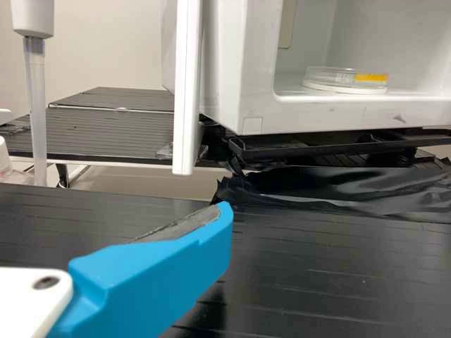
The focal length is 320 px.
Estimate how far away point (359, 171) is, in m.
0.345
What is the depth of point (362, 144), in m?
0.358
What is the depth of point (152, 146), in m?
0.400
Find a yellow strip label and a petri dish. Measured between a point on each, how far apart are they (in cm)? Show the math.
Yellow strip label: pixel (363, 77), depth: about 35.1 cm
Petri dish: pixel (332, 79), depth: about 35.4 cm
Gap in the image plane: about 3.3 cm
Depth gap = 35.4 - 35.1 = 0.3 cm
Distance = sqrt(gap in the image plane^2 + depth gap^2) = sqrt(3.3^2 + 0.3^2) = 3.3 cm
